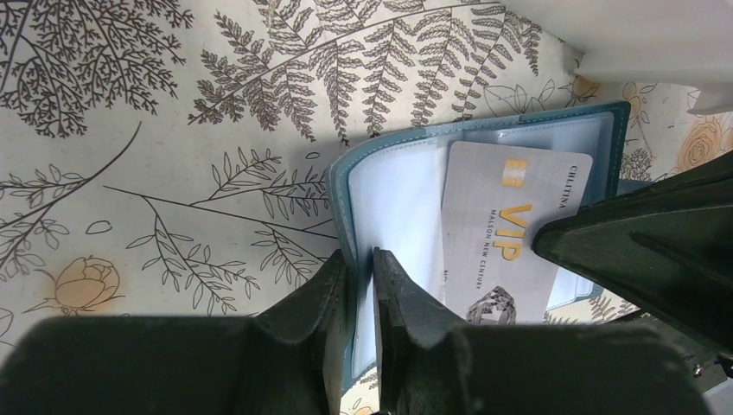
- the depth at the thin pale credit card?
- 153 millimeters
- In this image, is the floral-patterned table cover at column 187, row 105 less than 40 millimeters from the tips of the fingers? Return a boolean.
- False
- Align with the thin pale credit card: left or right?
- Right
